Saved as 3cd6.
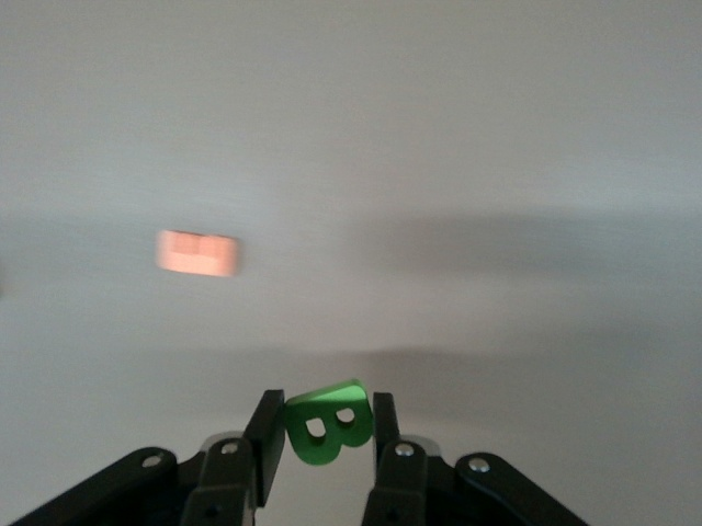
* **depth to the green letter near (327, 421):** 16 centimetres
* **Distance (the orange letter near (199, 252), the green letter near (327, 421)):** 11 centimetres
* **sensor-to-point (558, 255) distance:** 21 centimetres
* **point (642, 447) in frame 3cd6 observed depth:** 21 centimetres
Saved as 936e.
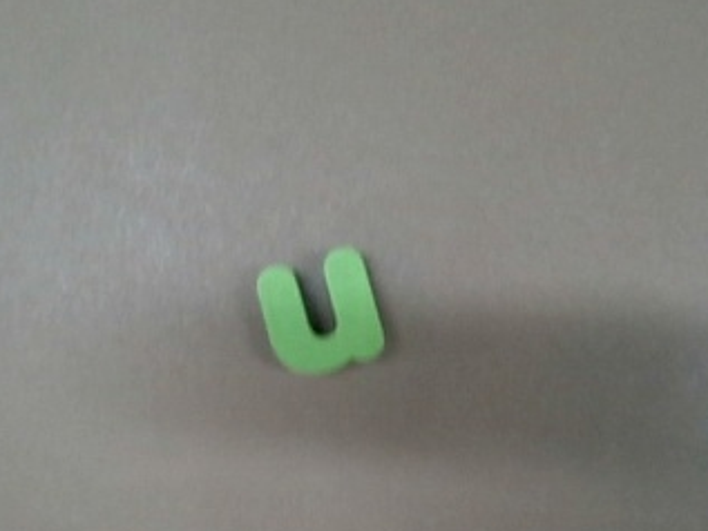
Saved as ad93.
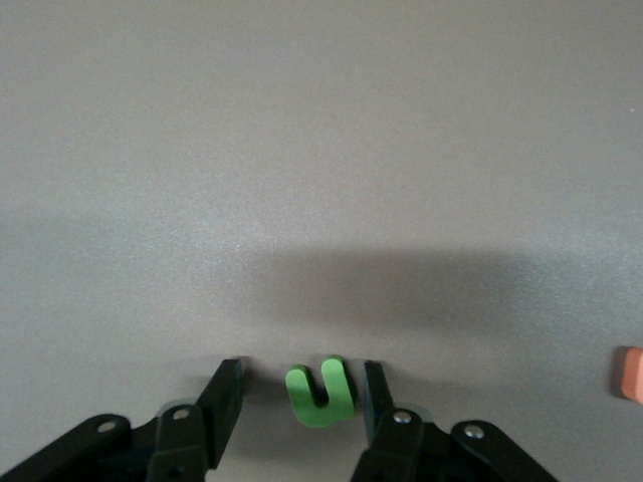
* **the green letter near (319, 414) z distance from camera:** 15 centimetres
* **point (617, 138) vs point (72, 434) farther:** point (617, 138)
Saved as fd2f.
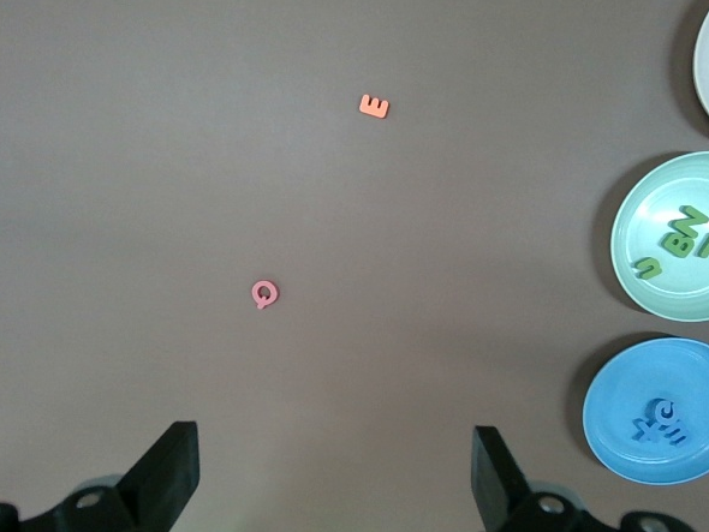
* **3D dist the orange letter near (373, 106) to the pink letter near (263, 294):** 27 centimetres
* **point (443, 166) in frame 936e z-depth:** 19 centimetres
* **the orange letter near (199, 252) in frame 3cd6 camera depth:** 21 centimetres
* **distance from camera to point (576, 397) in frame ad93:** 15 centimetres
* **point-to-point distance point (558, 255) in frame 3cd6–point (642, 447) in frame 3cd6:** 11 centimetres
